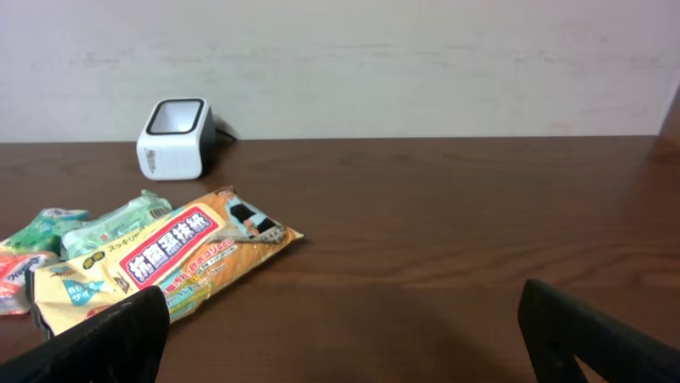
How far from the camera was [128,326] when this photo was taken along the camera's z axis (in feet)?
0.25

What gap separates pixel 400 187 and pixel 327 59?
0.812ft

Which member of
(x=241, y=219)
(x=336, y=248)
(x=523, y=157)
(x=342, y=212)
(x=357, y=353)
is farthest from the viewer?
(x=523, y=157)

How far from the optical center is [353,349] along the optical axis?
0.26 metres

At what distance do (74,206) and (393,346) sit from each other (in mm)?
444

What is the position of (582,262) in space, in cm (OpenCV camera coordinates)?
(24.1, 7.1, 33.5)

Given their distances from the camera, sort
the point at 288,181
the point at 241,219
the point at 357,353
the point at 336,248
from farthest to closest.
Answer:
the point at 288,181 → the point at 336,248 → the point at 241,219 → the point at 357,353

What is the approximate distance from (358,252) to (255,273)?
10.5cm

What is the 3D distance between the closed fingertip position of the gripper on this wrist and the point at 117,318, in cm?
5.2

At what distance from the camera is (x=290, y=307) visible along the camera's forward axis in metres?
0.30

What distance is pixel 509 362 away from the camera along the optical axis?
0.819ft

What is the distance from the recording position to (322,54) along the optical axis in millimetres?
552

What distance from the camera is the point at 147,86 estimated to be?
577mm

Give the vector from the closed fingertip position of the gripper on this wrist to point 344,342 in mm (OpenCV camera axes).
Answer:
(6, 84, 174)

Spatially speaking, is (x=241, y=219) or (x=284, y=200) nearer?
(x=241, y=219)

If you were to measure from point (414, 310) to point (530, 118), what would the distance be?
0.47 m

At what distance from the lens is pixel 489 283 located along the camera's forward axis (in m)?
0.32

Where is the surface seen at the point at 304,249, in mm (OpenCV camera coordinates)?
(-34, 63, 365)

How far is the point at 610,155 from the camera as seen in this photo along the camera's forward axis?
534 millimetres

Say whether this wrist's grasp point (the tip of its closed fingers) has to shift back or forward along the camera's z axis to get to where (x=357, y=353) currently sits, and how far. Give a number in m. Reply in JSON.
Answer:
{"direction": "forward", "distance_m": 0.166}

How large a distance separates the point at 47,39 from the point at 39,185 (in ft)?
0.77

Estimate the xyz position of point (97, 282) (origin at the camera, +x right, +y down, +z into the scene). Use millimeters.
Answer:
(-200, 77, 286)

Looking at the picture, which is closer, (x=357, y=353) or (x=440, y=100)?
(x=357, y=353)

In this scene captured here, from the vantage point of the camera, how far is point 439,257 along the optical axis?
0.34m

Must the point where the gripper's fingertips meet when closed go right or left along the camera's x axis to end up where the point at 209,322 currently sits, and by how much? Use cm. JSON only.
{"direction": "left", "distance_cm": 10.6}

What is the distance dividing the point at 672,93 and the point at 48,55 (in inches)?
40.88

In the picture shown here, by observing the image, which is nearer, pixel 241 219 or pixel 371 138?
pixel 241 219
